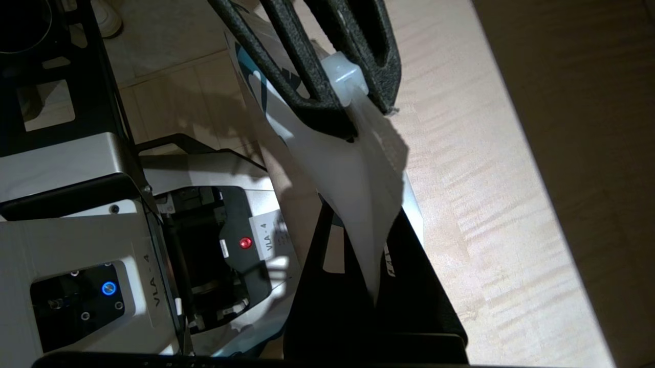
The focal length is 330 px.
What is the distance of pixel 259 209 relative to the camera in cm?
76.3

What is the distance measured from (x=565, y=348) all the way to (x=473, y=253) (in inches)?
4.14

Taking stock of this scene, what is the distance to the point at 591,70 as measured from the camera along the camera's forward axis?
28.3cm

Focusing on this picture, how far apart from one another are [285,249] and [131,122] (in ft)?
2.243

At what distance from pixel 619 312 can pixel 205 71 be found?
109.9cm

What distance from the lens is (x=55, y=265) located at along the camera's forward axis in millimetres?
239

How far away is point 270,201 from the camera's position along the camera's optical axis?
2.527 feet

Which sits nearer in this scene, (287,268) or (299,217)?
(299,217)

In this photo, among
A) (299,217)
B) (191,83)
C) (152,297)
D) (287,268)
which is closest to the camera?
(299,217)

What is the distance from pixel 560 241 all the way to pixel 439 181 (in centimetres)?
11.1

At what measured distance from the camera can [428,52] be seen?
27.7 centimetres

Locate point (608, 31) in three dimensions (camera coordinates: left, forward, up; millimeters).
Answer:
(-244, 287, 132)

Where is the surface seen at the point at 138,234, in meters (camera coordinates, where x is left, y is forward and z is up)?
(0.221, 0.380, -0.060)

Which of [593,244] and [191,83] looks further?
[191,83]

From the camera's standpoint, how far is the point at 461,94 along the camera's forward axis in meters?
0.275

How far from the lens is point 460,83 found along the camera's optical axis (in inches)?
10.86

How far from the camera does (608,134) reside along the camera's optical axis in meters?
0.278
